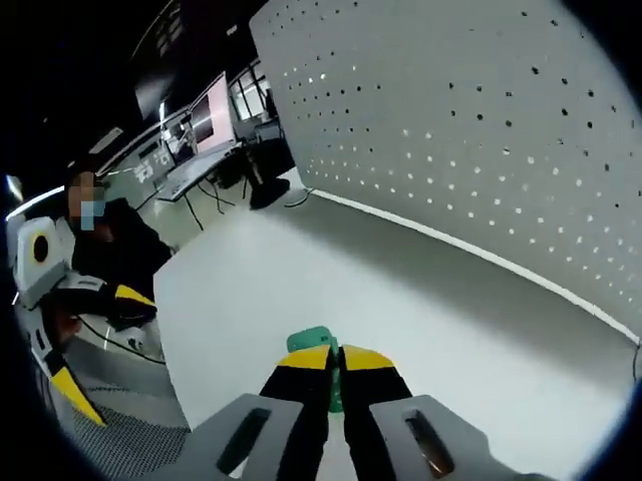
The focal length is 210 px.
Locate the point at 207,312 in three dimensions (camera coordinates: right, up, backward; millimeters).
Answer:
(-177, -93, -249)

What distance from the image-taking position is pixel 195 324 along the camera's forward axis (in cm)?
23.7

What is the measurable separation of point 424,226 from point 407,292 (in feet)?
0.335

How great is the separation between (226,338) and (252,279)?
0.092 meters

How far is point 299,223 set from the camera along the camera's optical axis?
0.344 m

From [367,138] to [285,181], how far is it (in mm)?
272

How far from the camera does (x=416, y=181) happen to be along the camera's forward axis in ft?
0.720

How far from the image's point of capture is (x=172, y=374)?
0.179 metres

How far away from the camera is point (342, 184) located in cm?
32.4

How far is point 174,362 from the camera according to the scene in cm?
19.3

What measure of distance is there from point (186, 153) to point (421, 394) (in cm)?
481.6

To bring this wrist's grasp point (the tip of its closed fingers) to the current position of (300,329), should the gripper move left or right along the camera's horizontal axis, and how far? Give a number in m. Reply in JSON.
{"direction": "left", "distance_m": 0.045}

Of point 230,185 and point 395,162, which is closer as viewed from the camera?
point 395,162

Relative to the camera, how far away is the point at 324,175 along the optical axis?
34.4 cm

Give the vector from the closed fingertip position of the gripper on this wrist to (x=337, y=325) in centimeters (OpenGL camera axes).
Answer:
(-0.7, -2.2, -7.1)

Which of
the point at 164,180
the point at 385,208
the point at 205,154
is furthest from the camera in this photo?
the point at 164,180

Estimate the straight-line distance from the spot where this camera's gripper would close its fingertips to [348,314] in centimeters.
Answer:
7.8

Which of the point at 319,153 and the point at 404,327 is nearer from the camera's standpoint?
the point at 404,327

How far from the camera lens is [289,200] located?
1.356 feet

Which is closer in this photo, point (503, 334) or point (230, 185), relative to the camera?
point (503, 334)

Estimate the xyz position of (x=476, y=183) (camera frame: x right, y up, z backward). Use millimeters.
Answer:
(137, 59, -163)

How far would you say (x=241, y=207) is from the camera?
0.462 m

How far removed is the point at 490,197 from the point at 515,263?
8.3cm

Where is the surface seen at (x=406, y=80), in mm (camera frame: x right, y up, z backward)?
(67, 153, -143)

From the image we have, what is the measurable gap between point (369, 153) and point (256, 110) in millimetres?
5493

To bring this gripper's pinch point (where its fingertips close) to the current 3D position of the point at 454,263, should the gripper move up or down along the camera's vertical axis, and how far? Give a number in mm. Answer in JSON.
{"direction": "up", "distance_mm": 36}

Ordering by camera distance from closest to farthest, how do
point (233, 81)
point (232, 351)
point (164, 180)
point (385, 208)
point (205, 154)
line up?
1. point (232, 351)
2. point (385, 208)
3. point (205, 154)
4. point (164, 180)
5. point (233, 81)
